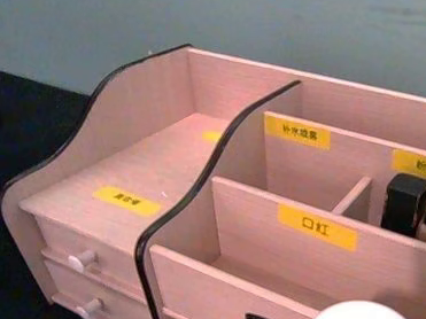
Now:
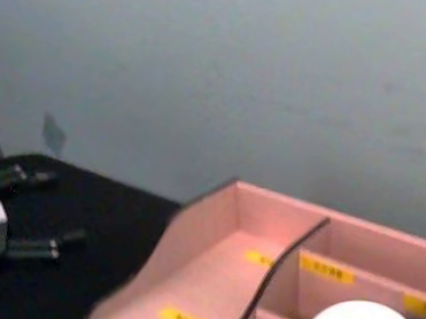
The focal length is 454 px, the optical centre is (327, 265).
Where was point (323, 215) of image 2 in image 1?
[293, 75]
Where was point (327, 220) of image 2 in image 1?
[299, 82]
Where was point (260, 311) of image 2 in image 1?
[217, 179]
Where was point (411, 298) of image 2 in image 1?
[402, 156]
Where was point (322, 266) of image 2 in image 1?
[292, 129]
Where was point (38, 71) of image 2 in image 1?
out of view
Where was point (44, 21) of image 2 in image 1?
out of view
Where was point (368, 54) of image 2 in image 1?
out of view
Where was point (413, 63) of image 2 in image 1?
out of view
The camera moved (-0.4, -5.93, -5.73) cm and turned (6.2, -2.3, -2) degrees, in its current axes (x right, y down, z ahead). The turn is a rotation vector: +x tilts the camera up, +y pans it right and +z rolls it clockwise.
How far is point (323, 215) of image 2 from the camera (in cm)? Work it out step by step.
Same point in image 1: (293, 75)
Lens distortion: small
Corrected for the turn = (293, 75) rotated by (-6.2, 2.3, 2) degrees = (318, 130)
Parallax in y = 130 - 215 = -85 px
Pixels from centre = 130 - 265 = -135 px
Depth = (focal length * move down - pixels from centre * move ahead) / parallax = (454 * (-5.93) - (-135) * (-5.73)) / (-85) = (-2692.22 - 773.55) / (-85) = -3465.77 / (-85) = 40.8 cm
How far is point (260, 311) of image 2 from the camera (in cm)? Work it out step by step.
Same point in image 1: (217, 179)
Lens distortion: small
Corrected for the turn = (217, 179) rotated by (-6.2, 2.3, 2) degrees = (240, 226)
Parallax in y = 226 - 311 = -85 px
Pixels from centre = 226 - 265 = -39 px
Depth = (focal length * move down - pixels from centre * move ahead) / parallax = (454 * (-5.93) - (-39) * (-5.73)) / (-85) = (-2692.22 - 223.47) / (-85) = -2915.69 / (-85) = 34.3 cm
